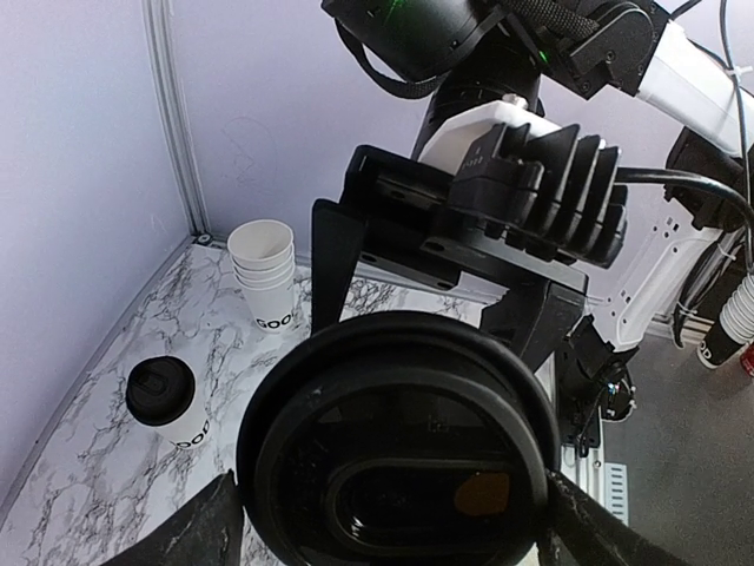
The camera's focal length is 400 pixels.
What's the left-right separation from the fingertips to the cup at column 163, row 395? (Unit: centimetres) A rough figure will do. 25 cm left
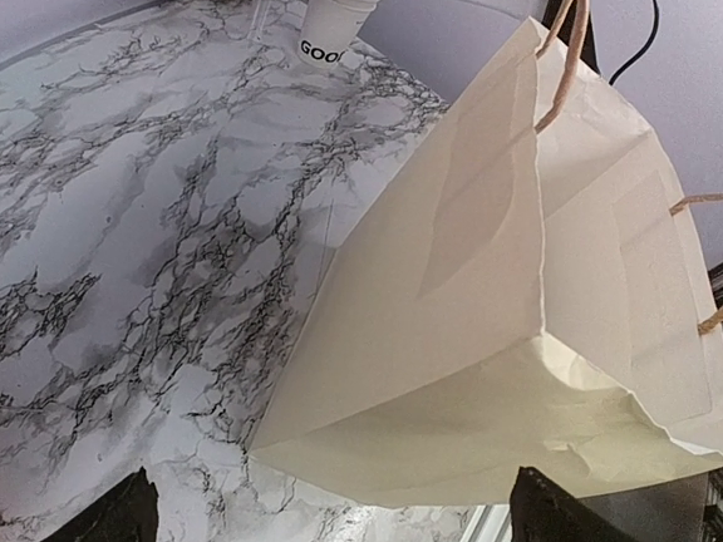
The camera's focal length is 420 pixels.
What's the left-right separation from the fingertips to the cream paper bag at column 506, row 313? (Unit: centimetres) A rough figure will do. 4 cm right
